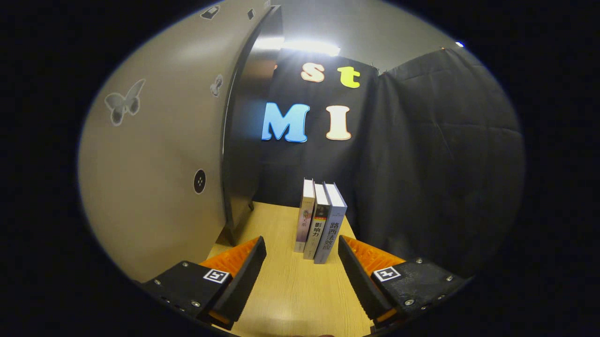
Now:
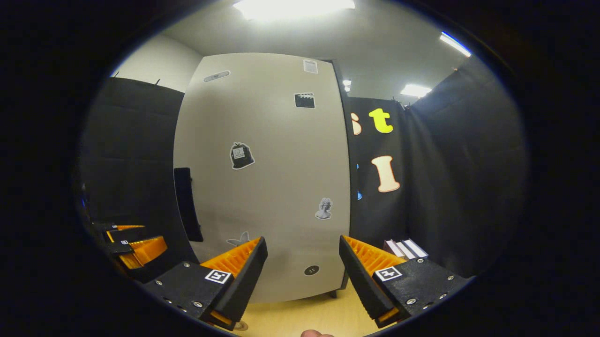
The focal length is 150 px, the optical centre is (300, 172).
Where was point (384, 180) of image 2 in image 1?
[335, 128]
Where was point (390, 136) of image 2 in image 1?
[354, 91]
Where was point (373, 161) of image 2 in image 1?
[328, 108]
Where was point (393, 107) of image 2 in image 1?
[368, 70]
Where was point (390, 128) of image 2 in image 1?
[356, 84]
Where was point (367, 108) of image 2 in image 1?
[337, 64]
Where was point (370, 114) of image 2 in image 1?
[339, 69]
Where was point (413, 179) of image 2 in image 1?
[369, 134]
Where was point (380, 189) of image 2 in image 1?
[328, 135]
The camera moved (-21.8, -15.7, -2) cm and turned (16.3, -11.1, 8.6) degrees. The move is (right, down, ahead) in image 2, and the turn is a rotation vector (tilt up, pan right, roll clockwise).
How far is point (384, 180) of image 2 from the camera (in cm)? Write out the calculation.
In image 1: (335, 128)
Lens distortion: too large to triangulate
Depth by eye ≈ 91.8 cm
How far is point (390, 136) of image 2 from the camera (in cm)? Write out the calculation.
In image 1: (354, 91)
Lens distortion: too large to triangulate
Depth by eye ≈ 101.6 cm
